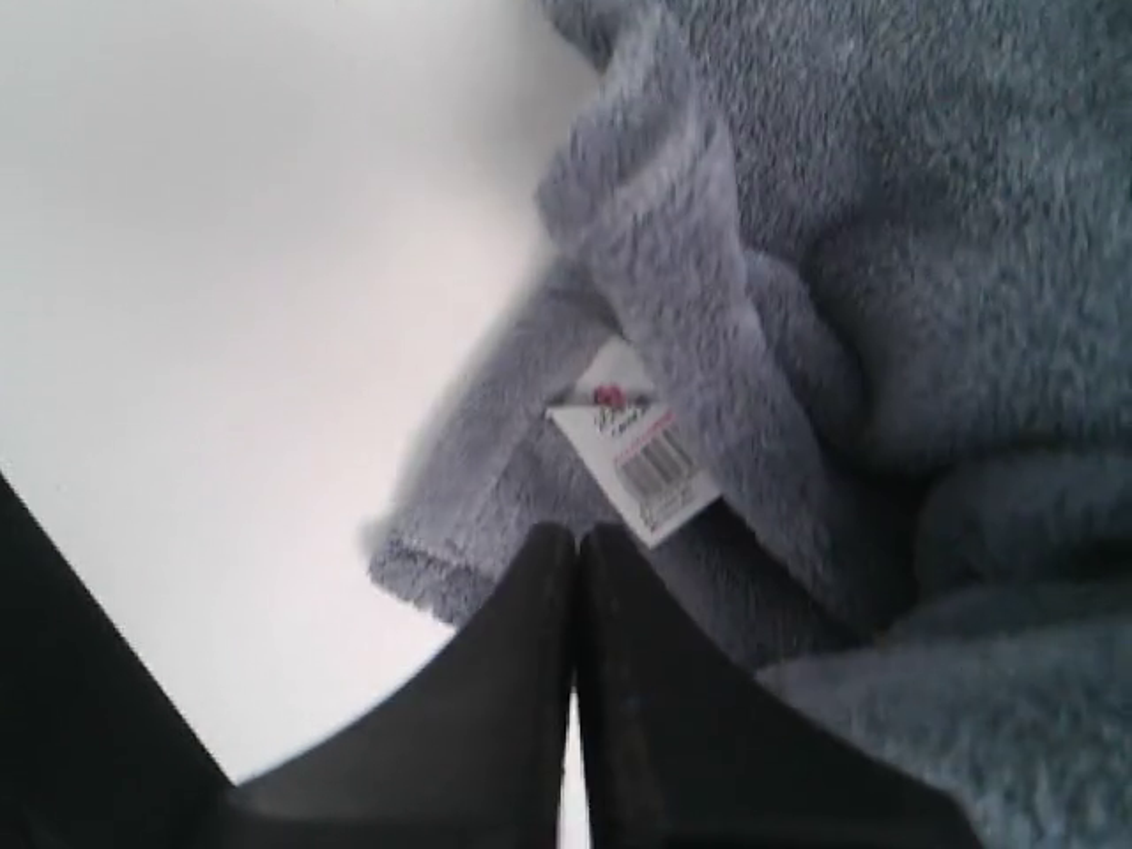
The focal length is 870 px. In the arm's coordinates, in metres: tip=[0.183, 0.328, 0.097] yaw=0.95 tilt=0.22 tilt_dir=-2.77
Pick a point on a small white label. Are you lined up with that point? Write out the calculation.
Small white label: pixel (639, 451)
Going straight down, the gripper lands at: (634, 448)
Error right in the image ≈ 0.001 m
Error up in the image ≈ -0.001 m
Image right, in the arm's axes = (cos(yaw), sin(yaw)) = (cos(0.95), sin(0.95)) = (0.582, 0.813)
Image up, in the arm's axes = (-sin(yaw), cos(yaw)) = (-0.813, 0.582)
Move = error right * image right + error up * image up = 0.001 * (0.582, 0.813) + (-0.001) * (-0.813, 0.582) = (0.001, 0.000) m
Goal = tip + move = (0.183, 0.328) + (0.001, 0.000) = (0.184, 0.328) m
Distance to move = sqrt(0.001^2 + 0.000^2) = 0.001 m
Lined up (within 0.02 m)? 0.001 < 0.02, so yes
